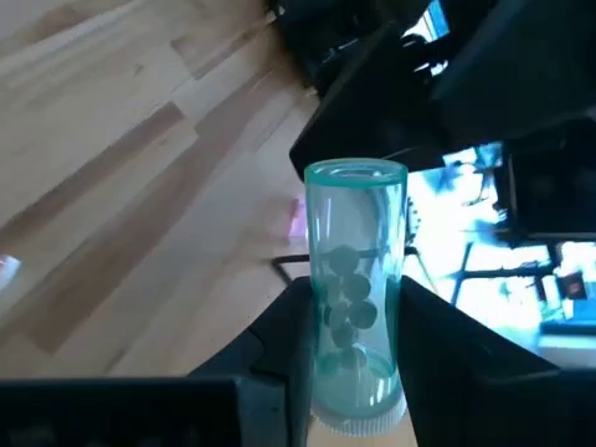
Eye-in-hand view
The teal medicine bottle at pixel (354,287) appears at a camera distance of 9.3 centimeters.
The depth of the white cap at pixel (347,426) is 9.8 centimeters.
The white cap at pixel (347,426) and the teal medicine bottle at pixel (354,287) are 3.6 centimeters apart.
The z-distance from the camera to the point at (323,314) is 9.6 centimeters.
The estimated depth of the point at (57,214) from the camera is 30.6 centimeters.
